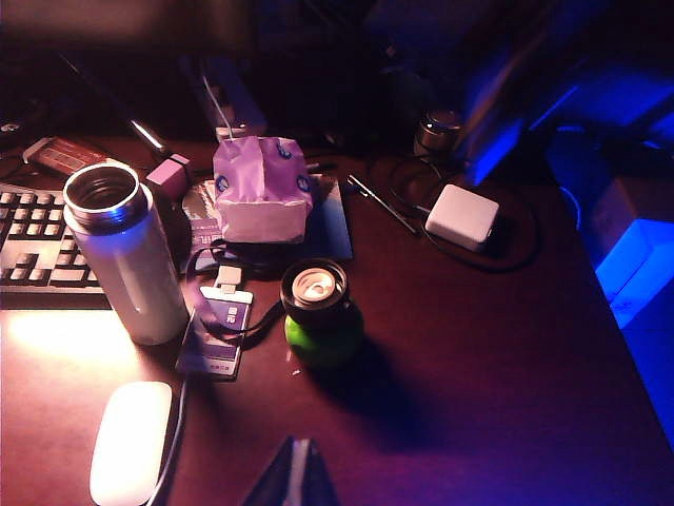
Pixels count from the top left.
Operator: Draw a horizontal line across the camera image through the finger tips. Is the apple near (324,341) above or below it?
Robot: Above
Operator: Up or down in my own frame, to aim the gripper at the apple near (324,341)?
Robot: Down
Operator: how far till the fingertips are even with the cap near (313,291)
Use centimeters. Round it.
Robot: 30 cm
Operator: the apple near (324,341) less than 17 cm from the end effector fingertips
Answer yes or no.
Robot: No
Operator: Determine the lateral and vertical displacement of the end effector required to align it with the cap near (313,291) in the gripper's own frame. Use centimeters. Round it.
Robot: Left: 2 cm, down: 16 cm
